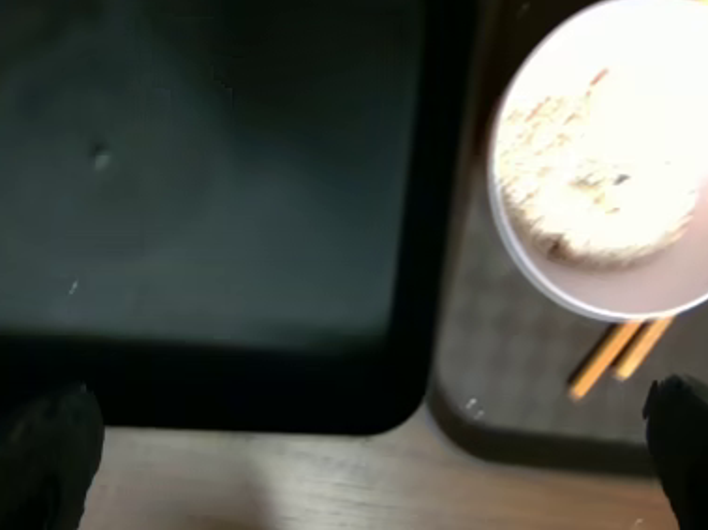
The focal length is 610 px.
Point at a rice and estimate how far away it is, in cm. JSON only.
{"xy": [596, 180], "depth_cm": 26.5}
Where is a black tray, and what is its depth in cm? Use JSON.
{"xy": [117, 92], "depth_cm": 23.5}
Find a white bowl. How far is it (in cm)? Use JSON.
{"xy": [662, 36], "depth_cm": 23.0}
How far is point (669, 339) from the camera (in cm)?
28.3
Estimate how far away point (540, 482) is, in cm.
28.1
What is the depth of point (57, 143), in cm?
23.4
